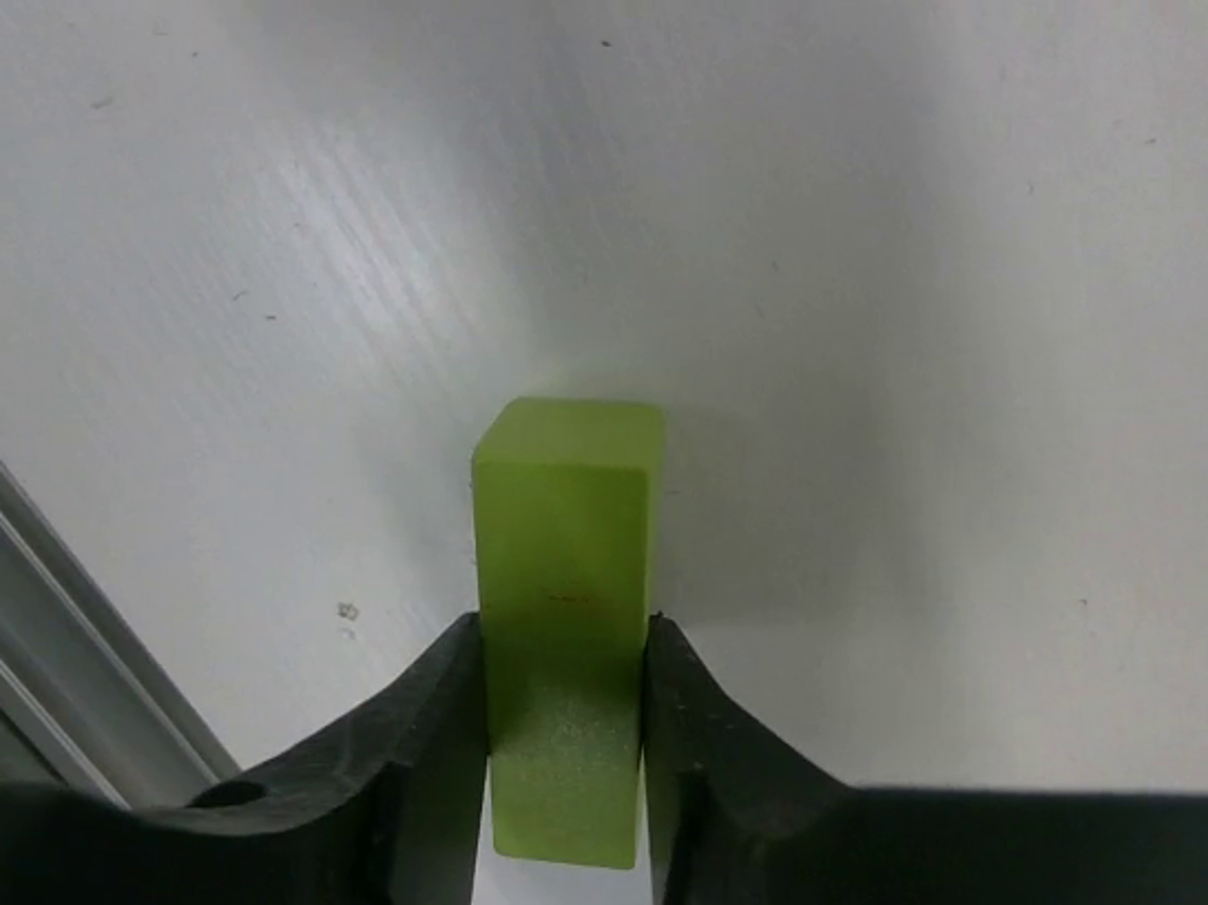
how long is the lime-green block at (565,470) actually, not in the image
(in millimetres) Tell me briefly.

76 mm.

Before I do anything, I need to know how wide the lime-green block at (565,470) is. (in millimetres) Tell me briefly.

Maybe 23 mm.

